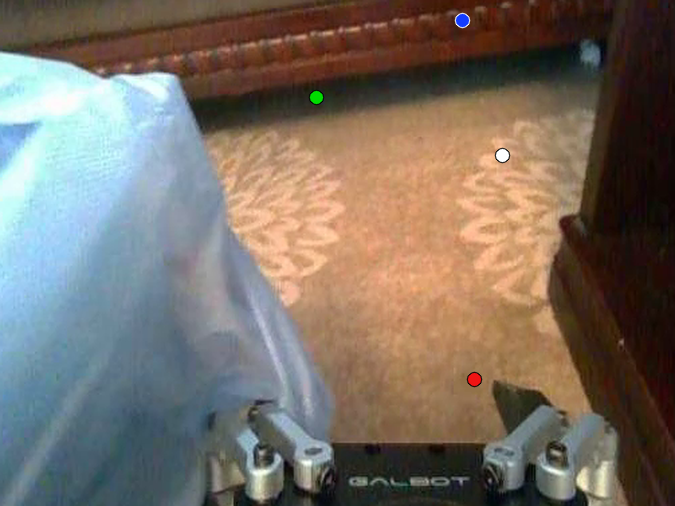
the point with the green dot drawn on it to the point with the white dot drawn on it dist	14in
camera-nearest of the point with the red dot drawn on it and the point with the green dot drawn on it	The point with the red dot drawn on it
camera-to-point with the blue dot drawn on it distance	25in
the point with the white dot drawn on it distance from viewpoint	25in
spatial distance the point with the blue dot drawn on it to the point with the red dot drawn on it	17in
